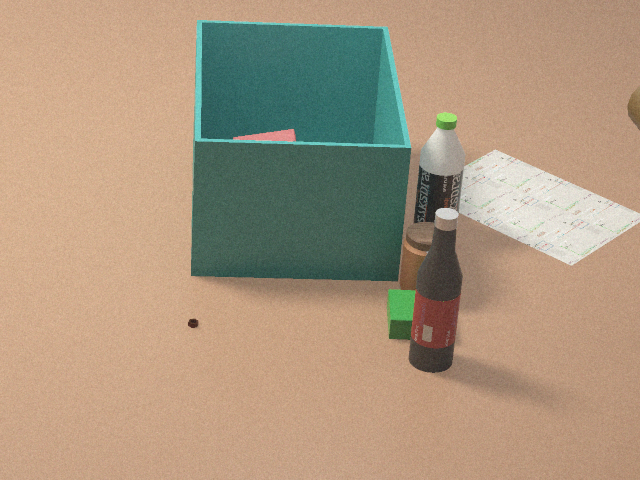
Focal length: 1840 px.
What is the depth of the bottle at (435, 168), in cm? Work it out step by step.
Real span ≈ 6.6 cm
Opposite edges: (419, 167), (463, 171)
Apparent span = √((463 - 419)² + (171 - 167)²) = 44 px
Distance = focal length · real span / apparent span = 1840 · 6.6 / 44 = 276.0 cm
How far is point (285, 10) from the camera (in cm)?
346.3
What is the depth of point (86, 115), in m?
3.051
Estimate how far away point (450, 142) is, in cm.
269.7
